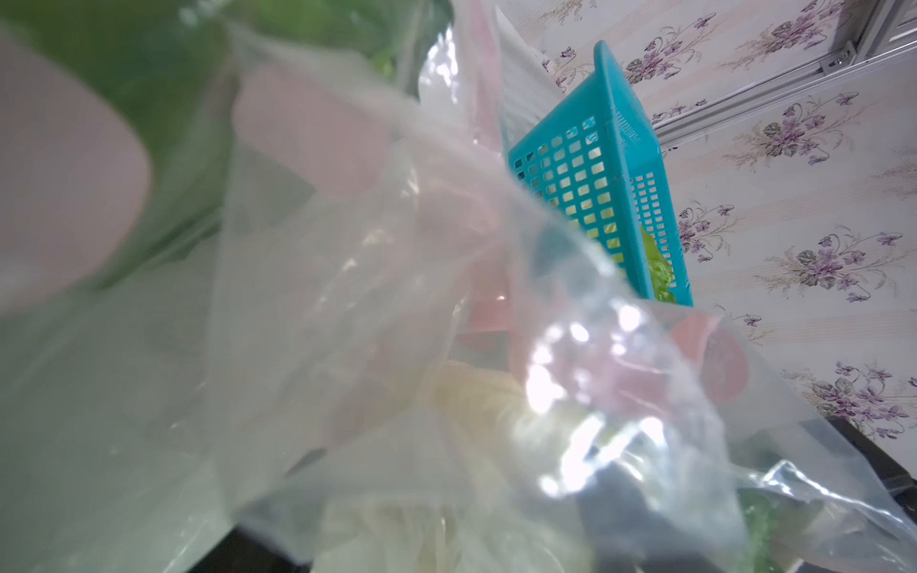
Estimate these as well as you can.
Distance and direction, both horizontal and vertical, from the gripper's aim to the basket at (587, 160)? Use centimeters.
11.0 cm to the right and 5.3 cm up.

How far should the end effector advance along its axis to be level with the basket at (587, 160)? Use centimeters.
21.4 cm ahead.

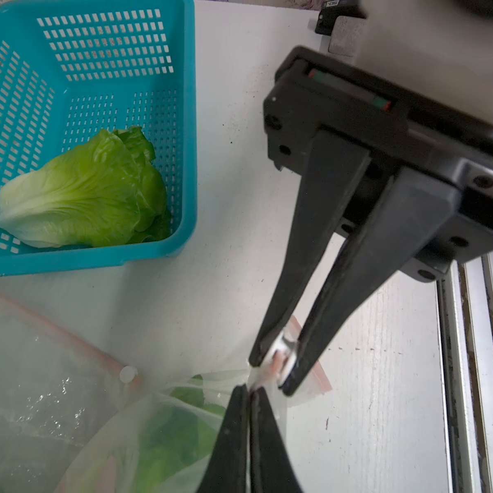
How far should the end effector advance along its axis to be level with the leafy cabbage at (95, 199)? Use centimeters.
20.3 cm ahead.

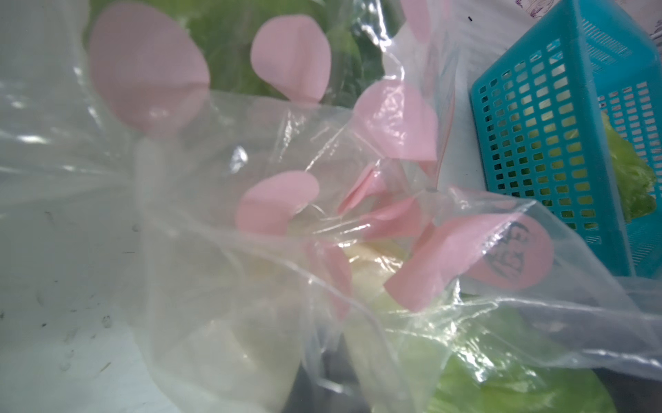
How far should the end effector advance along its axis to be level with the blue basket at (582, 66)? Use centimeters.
13.4 cm ahead.

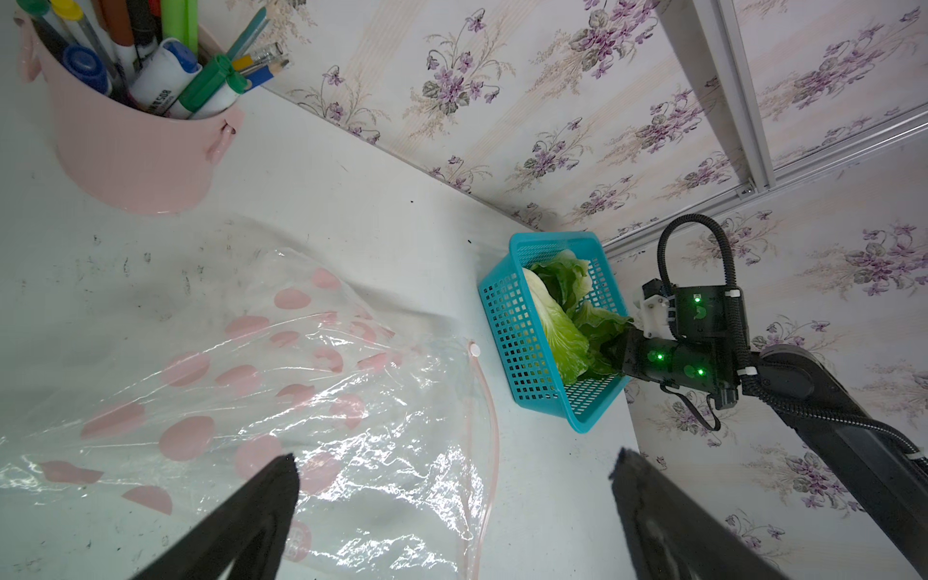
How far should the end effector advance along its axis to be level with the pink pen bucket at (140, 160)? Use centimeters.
16.2 cm ahead.

